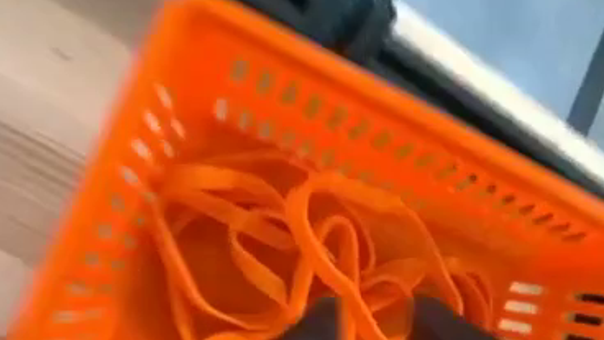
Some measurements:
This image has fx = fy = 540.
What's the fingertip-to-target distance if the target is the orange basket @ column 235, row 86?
8 centimetres
